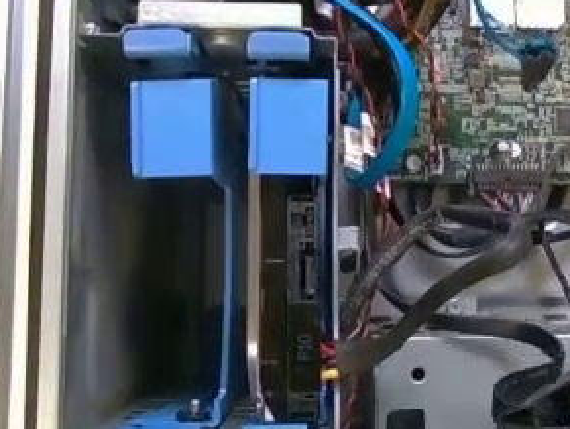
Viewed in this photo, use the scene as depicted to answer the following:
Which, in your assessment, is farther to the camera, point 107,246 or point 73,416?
point 107,246

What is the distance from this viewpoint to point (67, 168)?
8.02 inches

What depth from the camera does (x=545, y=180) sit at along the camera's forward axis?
333mm

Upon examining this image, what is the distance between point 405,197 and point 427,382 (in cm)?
10.9

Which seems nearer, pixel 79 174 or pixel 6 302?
pixel 79 174

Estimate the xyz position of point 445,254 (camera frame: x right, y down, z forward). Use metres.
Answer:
(0.071, 0.018, 0.338)

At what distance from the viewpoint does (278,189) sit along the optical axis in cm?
21.3

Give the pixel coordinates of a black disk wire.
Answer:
[547,382]

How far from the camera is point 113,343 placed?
9.89 inches

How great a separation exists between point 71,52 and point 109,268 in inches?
2.78

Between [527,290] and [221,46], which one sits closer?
[221,46]

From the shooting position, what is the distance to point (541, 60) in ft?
1.119

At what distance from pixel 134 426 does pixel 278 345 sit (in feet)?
0.145

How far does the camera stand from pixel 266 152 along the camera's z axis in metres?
0.210

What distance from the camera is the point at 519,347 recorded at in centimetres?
25.8

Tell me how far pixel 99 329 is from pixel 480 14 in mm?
207

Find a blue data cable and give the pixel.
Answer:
[405, 89]

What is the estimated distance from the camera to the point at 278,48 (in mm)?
207

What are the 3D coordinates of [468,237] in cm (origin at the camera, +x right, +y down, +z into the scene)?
(8.1, 1.0, 33.6)
